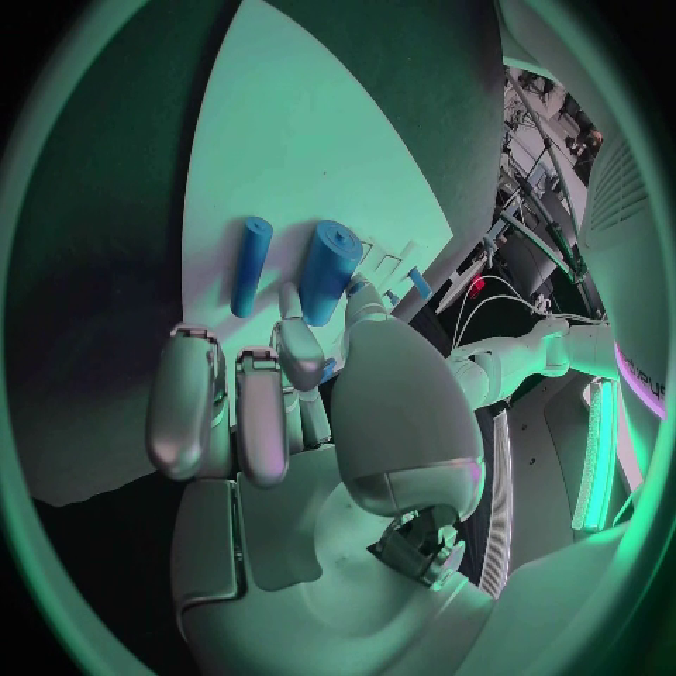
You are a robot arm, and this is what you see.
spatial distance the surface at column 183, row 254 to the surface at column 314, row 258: 74 mm
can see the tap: No
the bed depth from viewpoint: Can't see any bed
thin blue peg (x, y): column 248, row 266
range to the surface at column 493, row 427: 2096 mm
